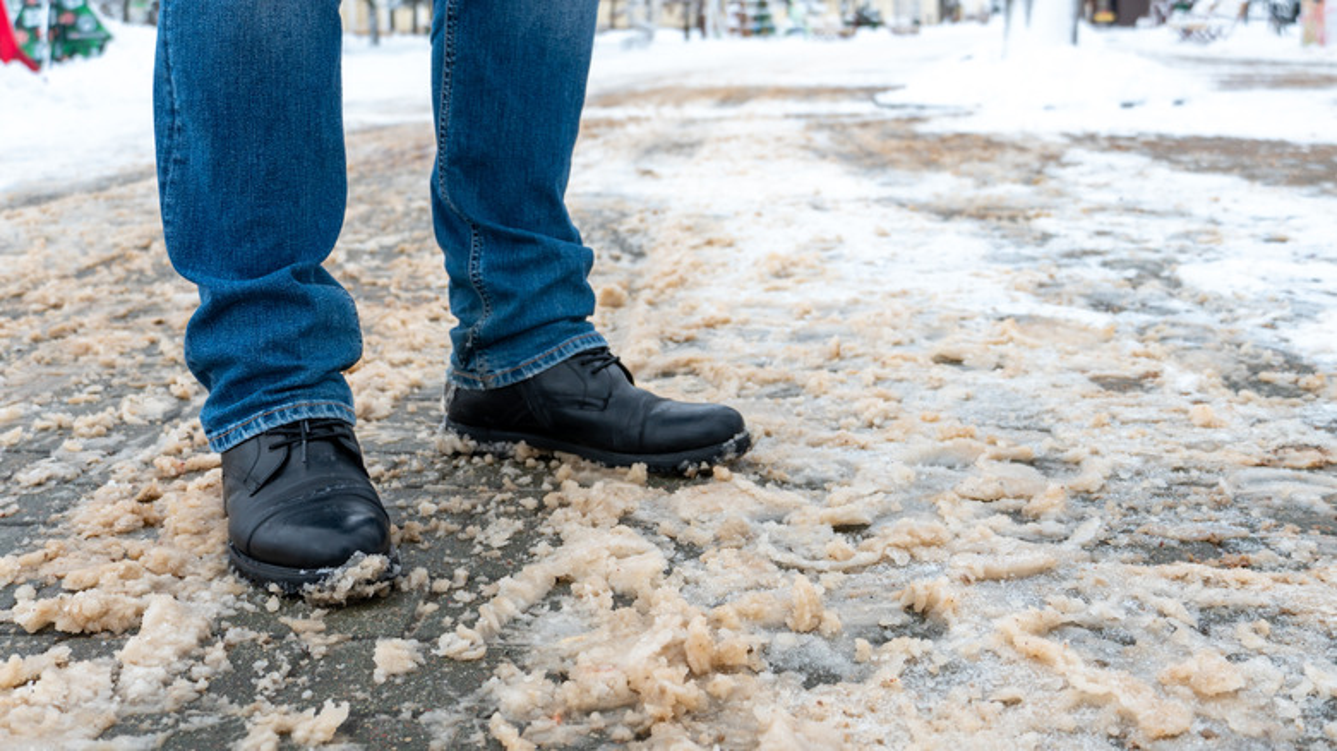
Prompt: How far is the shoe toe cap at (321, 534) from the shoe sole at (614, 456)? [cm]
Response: 30.3 centimeters

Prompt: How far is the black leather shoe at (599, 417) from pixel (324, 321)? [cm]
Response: 26.3 centimeters

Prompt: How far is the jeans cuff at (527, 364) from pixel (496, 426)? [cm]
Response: 6.7 centimeters

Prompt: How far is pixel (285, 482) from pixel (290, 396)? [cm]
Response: 7.0 centimeters

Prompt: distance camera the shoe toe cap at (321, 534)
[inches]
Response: Roughly 42.6 inches from the viewpoint.

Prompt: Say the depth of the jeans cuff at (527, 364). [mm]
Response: It's 1306 millimeters away.

